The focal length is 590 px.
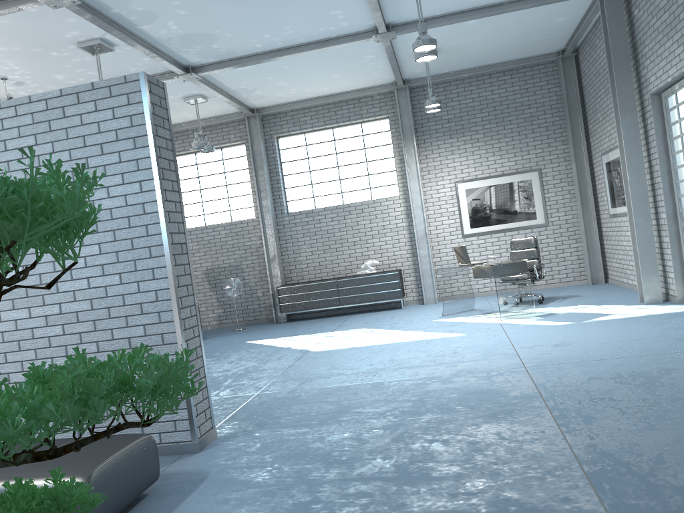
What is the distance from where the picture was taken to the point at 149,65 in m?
7.99

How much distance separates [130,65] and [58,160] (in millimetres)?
8159

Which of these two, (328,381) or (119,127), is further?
(328,381)

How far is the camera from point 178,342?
385 centimetres

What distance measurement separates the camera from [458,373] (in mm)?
5050

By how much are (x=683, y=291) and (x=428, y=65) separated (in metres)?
4.79

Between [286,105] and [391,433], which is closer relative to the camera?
[391,433]

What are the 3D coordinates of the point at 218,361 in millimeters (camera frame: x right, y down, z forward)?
(-1563, 1327, 7470)

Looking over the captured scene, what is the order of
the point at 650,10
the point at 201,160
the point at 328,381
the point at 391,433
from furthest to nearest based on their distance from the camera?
the point at 201,160 → the point at 650,10 → the point at 328,381 → the point at 391,433

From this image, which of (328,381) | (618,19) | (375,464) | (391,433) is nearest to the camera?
(375,464)

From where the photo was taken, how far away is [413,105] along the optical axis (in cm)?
1073

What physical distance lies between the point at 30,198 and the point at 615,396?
3973 millimetres

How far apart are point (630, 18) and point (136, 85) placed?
621 cm

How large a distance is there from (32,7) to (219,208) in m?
6.21

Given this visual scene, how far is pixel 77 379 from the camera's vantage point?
0.48 m

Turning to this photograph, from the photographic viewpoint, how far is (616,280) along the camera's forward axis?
375 inches

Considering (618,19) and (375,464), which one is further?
(618,19)

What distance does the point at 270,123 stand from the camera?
36.8ft

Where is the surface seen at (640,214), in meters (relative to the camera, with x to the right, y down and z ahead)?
(3.63, -0.52, 7.21)

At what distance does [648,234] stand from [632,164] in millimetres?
867

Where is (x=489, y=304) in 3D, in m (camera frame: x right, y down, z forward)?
(2.34, 0.76, 9.39)

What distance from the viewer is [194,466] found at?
142 inches

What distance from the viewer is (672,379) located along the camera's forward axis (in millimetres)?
4010
